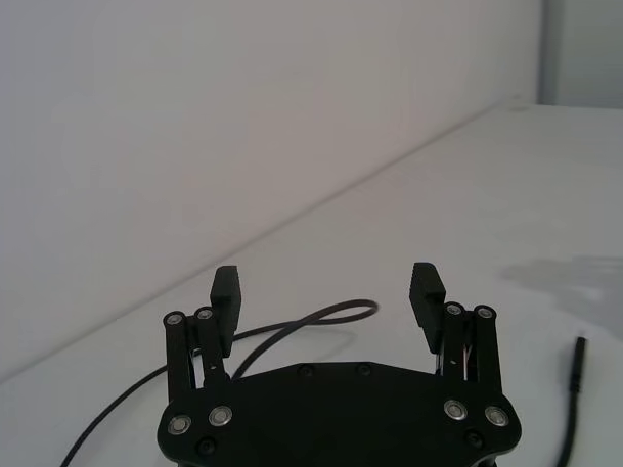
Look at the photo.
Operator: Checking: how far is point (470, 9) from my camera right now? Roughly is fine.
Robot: 62 cm
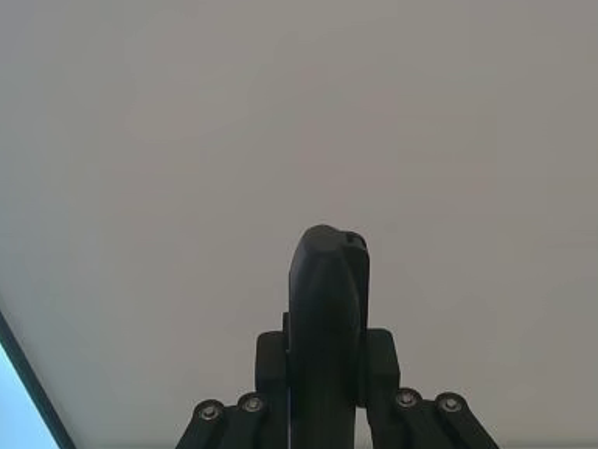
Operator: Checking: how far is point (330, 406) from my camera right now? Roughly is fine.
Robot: 15 cm
